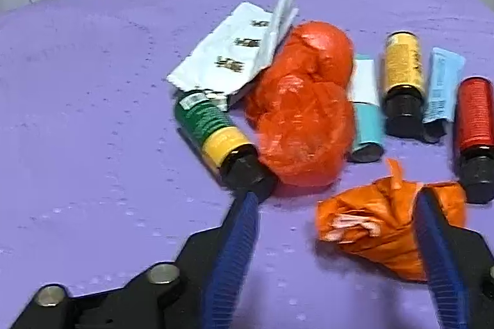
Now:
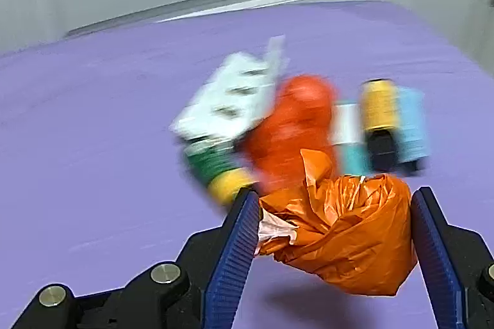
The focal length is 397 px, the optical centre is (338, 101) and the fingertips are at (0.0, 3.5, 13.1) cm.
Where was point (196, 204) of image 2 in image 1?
[191, 164]
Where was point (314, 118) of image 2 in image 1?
[325, 70]
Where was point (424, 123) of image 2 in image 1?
[450, 84]
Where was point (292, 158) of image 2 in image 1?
[301, 114]
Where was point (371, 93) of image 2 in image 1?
[394, 46]
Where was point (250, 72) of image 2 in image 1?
[257, 23]
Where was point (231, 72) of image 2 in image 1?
[237, 23]
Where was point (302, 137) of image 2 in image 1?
[309, 91]
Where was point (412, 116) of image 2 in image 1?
[437, 76]
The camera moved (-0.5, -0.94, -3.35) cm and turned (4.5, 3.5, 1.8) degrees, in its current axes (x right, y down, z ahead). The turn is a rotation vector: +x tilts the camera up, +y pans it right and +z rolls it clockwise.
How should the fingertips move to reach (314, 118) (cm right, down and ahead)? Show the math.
In image 1: (325, 70)
Lens distortion: small
Corrected for the turn = (325, 70) rotated by (-4.5, -3.5, -1.8) degrees = (300, 102)
Disparity in y = 102 - 118 = -16 px
Pixels from centre = 102 - 101 = 1 px
Depth = (focal length * move down - pixels from centre * move ahead) / disparity = (397 * (-0.94) - 1 * (-3.35)) / (-16) = (-373.18 - (-3.35)) / (-16) = -369.83 / (-16) = 23.1 cm
Right of the camera = (x - centre x) * depth / focal length = (314 - 338) * 23.1 / 397 = -1.4 cm
Down from the camera = (y - centre y) * depth / focal length = (118 - 101) * 23.1 / 397 = 1.0 cm
From the fingertips = (right, down, depth) - fingertips = (-1.4, 1.0, 23.1) - (0.0, 3.5, 13.1) = (-1.4, -2.5, 10.0) cm
Between the fingers? no
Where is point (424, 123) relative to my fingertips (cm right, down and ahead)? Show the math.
In image 1: (450, 84)
Lens distortion: too large to triangulate
Depth by eye ~ 28.8 cm
Right of the camera = (x - centre x) * depth / focal length = (424 - 338) * 28.8 / 397 = 6.2 cm
Down from the camera = (y - centre y) * depth / focal length = (123 - 101) * 28.8 / 397 = 1.6 cm
From the fingertips = (right, down, depth) - fingertips = (6.2, 1.6, 28.8) - (0.0, 3.5, 13.1) = (6.2, -1.9, 15.7) cm
Between the fingers? no
